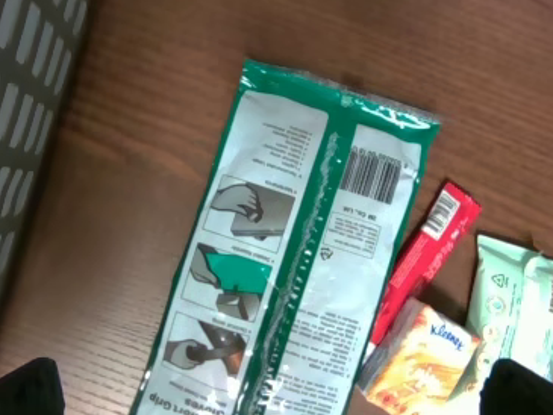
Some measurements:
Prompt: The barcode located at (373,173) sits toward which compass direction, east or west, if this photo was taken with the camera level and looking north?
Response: east

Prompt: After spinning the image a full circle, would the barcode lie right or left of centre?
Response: right

